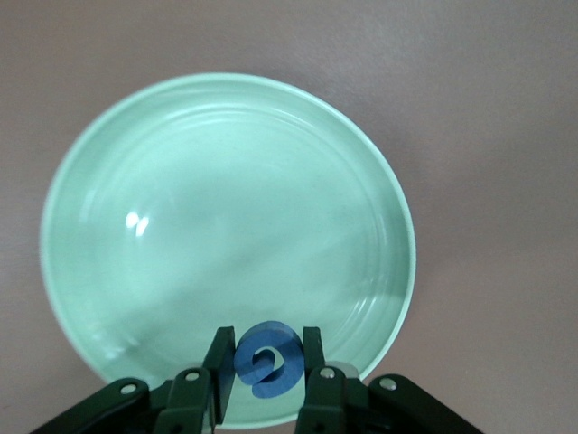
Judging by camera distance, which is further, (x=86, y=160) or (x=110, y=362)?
(x=110, y=362)

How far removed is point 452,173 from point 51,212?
0.22m

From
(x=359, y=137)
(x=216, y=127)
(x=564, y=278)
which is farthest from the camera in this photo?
(x=564, y=278)

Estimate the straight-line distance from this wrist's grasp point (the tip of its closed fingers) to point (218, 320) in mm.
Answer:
64

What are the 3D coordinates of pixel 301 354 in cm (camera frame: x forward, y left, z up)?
(14.9, -0.4, -5.8)

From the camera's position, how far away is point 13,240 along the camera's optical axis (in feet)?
0.69

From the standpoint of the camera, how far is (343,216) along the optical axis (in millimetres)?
201

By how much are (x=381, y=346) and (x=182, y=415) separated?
0.439ft

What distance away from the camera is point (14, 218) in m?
0.21

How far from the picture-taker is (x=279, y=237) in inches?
8.09

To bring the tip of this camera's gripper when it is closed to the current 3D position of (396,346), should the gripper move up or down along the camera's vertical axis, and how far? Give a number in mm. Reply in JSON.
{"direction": "down", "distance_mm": 23}

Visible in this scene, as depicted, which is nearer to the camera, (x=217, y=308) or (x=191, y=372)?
(x=191, y=372)

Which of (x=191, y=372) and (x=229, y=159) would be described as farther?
(x=229, y=159)

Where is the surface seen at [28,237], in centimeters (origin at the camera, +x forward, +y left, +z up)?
(20.9, 15.9, -1.1)

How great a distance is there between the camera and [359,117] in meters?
0.19

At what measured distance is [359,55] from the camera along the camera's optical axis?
0.613 feet

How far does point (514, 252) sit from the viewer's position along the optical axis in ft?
0.69

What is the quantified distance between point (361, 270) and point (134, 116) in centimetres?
15.0

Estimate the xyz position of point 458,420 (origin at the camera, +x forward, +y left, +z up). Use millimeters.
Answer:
(92, -44, -54)

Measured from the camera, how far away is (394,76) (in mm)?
189

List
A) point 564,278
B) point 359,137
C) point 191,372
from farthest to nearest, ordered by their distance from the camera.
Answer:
point 564,278, point 359,137, point 191,372

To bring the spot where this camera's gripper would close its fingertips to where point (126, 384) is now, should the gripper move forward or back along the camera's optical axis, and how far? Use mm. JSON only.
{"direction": "back", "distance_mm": 55}

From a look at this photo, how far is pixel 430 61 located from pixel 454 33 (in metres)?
0.02

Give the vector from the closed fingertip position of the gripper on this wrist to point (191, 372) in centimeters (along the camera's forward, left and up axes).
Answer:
(-4.7, 2.3, 0.8)

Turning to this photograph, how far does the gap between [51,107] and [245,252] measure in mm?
135

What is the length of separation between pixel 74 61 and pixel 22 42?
2.8 cm

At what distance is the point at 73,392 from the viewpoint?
23.1cm
